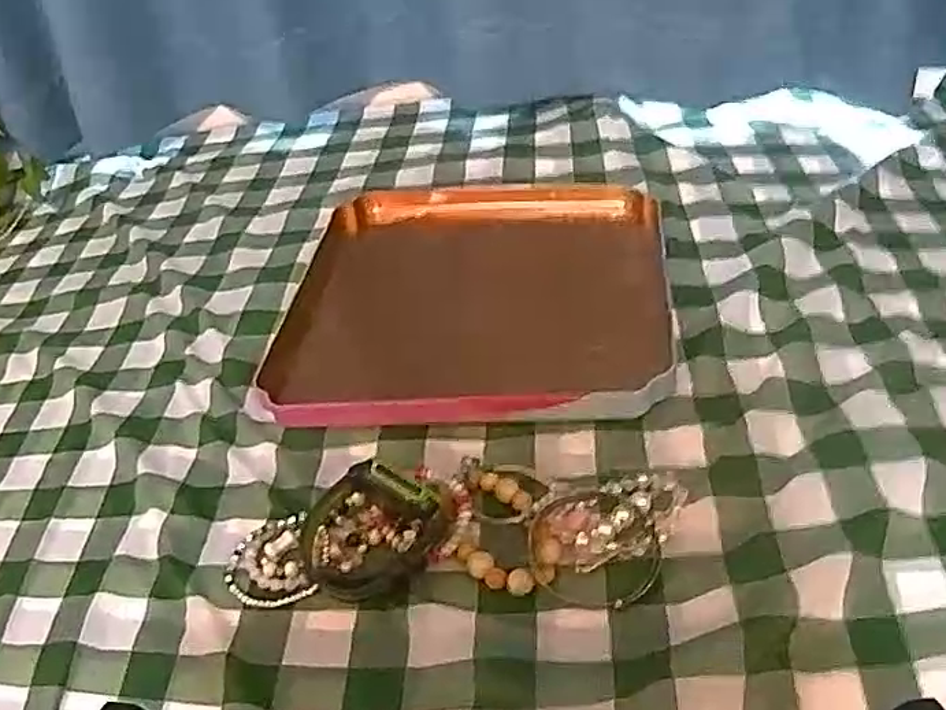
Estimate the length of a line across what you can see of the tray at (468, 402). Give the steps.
Physical size ~ 25.9 cm
Edges: (288, 311), (666, 299)
Size in the image = sqrt((666 - 288)**2 + (311 - 299)**2) = 378 px
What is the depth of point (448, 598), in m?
0.394
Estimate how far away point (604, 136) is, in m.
0.716
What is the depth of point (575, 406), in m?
0.457
